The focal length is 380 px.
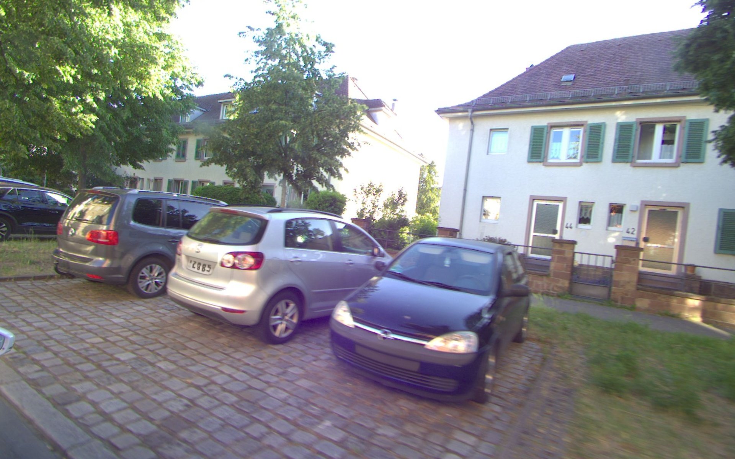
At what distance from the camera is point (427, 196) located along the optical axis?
37.9m

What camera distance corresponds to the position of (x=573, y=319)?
716 centimetres

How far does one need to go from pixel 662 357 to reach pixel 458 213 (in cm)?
1109

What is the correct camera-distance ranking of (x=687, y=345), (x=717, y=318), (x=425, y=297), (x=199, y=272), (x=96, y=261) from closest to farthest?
(x=425, y=297)
(x=199, y=272)
(x=96, y=261)
(x=687, y=345)
(x=717, y=318)

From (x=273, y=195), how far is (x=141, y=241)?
53.3 ft

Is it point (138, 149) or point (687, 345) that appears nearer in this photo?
point (687, 345)

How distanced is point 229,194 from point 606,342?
16.2 metres

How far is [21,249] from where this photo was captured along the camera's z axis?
8366 millimetres

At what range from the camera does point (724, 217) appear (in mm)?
11594

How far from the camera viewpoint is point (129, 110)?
1607 centimetres

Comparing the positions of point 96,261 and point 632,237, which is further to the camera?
point 632,237

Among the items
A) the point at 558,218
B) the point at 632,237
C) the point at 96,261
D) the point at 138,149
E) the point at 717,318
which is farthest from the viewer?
the point at 138,149

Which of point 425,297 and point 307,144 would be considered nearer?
point 425,297

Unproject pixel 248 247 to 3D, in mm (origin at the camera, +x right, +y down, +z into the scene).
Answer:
(-1340, 85, 4189)

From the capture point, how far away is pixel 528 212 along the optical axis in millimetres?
14571

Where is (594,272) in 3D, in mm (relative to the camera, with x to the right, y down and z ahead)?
(7929, 1096, 13289)

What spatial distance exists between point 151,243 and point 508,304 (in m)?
5.21

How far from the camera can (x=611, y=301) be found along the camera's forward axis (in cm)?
963

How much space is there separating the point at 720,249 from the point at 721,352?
8167 mm

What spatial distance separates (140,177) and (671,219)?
32769 mm

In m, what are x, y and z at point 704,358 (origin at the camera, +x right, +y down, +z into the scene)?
(4.39, 1.50, 4.94)

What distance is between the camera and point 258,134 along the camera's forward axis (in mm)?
10372

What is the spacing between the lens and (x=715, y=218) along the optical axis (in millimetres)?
11731
